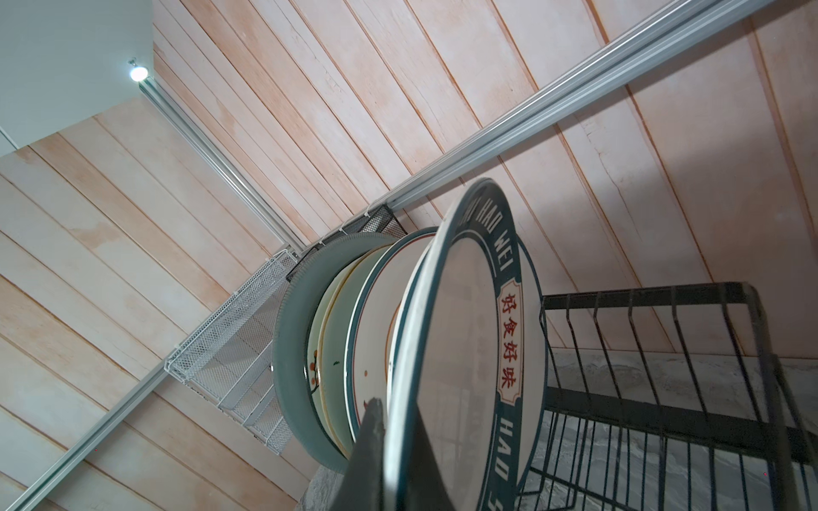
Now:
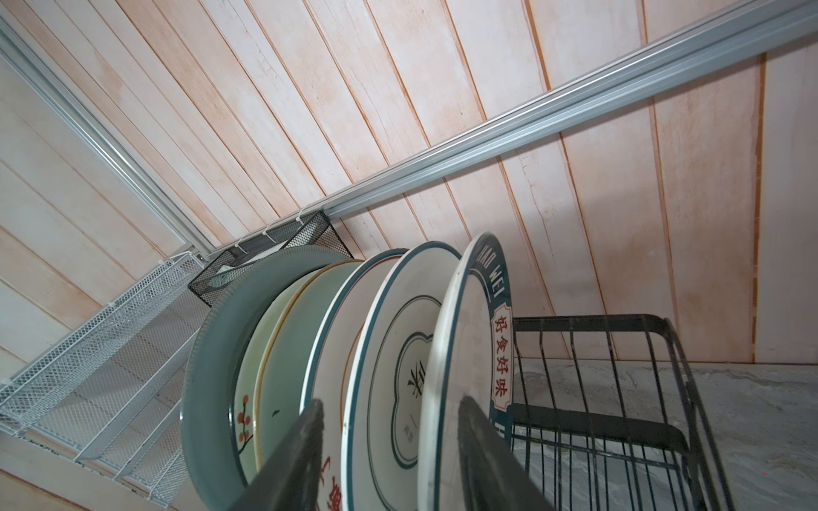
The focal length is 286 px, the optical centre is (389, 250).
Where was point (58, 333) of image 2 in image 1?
[204, 314]
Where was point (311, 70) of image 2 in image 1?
[368, 79]
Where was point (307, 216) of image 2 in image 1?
[373, 210]
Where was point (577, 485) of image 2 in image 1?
[673, 491]
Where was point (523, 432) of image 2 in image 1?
[607, 428]
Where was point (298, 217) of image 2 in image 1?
[366, 212]
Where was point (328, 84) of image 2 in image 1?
[383, 88]
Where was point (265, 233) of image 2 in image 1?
[341, 229]
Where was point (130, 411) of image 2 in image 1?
[251, 376]
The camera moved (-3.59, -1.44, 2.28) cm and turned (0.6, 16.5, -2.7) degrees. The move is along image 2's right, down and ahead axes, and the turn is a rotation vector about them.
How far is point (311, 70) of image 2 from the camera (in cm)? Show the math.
Same point in image 1: (368, 79)
Lens distortion: small, but non-square pixels can throw off triangulation
Depth by eye ≈ 37.9 cm
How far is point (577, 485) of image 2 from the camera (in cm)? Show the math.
Same point in image 1: (673, 491)
Lens distortion: small, but non-square pixels can throw off triangulation
Depth by eye ≈ 34.7 cm
